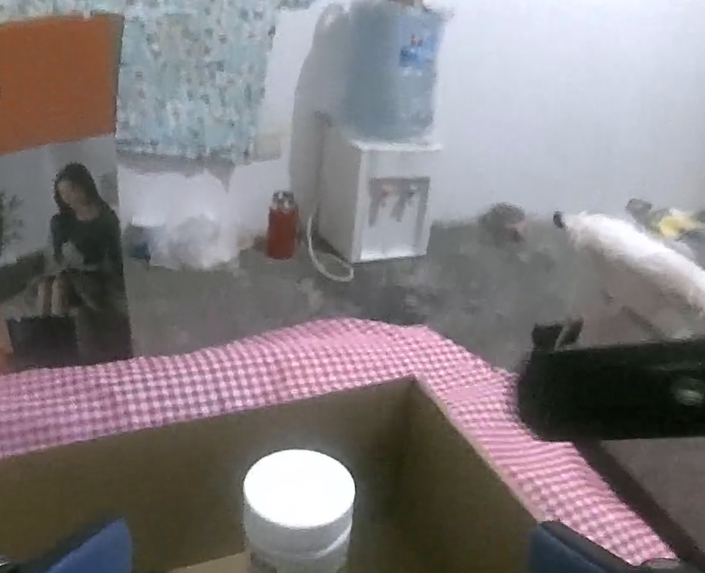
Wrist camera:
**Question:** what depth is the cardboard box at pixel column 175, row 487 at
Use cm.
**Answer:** 31.1

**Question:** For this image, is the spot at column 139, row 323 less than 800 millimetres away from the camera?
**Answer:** Nope

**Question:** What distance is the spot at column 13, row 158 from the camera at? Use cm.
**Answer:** 90.3

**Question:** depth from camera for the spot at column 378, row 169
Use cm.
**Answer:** 165.5

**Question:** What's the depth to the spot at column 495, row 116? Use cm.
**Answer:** 195.6

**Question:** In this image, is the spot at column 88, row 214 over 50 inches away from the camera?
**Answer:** Nope

